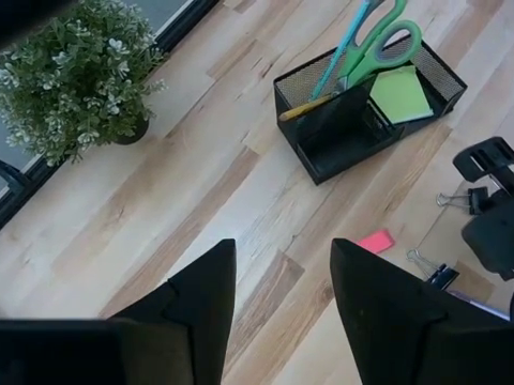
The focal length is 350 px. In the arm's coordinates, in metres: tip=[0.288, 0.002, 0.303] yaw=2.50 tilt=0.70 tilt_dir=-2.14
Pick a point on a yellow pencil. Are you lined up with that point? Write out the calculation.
Yellow pencil: pixel (307, 106)
Where the gripper would land if lowered straight down: (280, 304)
Error right in the image: about 0.035 m
Error up in the image: about 0.202 m
Image right, in the arm's axes = (cos(yaw), sin(yaw)) = (cos(2.50), sin(2.50)) = (-0.801, 0.598)
Image up, in the arm's axes = (-sin(yaw), cos(yaw)) = (-0.598, -0.801)
Move = error right * image right + error up * image up = 0.035 * (-0.801, 0.598) + 0.202 * (-0.598, -0.801) = (-0.149, -0.141) m
New position = tip + move = (0.288, 0.002) + (-0.149, -0.141) = (0.139, -0.139) m
Distance to move = sqrt((-0.149)^2 + (-0.141)^2) = 0.205 m
Lined up (within 0.02 m)? 0.205 >= 0.02, so no
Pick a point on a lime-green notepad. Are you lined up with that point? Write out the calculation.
Lime-green notepad: pixel (401, 95)
Where the gripper would land if lowered straight down: (280, 304)
Error right in the image: about 0.166 m
Error up in the image: about 0.262 m
Image right, in the arm's axes = (cos(yaw), sin(yaw)) = (cos(2.50), sin(2.50)) = (-0.801, 0.598)
Image up, in the arm's axes = (-sin(yaw), cos(yaw)) = (-0.598, -0.801)
Move = error right * image right + error up * image up = 0.166 * (-0.801, 0.598) + 0.262 * (-0.598, -0.801) = (-0.290, -0.111) m
New position = tip + move = (0.288, 0.002) + (-0.290, -0.111) = (-0.002, -0.109) m
Distance to move = sqrt((-0.290)^2 + (-0.111)^2) = 0.311 m
Lined up (within 0.02 m)? 0.311 >= 0.02, so no
